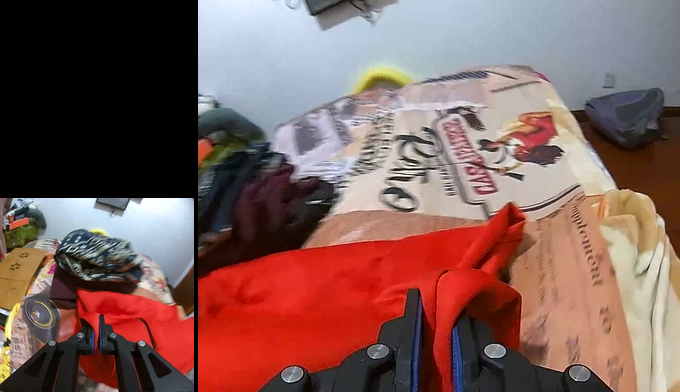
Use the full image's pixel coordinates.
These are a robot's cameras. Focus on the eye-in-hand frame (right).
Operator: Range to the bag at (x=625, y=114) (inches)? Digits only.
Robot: 40.9
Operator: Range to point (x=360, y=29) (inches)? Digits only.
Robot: 44.7
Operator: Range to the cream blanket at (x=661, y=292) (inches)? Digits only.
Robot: 7.2
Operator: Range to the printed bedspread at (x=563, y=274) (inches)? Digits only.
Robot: 8.7
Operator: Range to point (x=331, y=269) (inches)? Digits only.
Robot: 10.6
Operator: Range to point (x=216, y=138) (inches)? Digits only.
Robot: 46.8
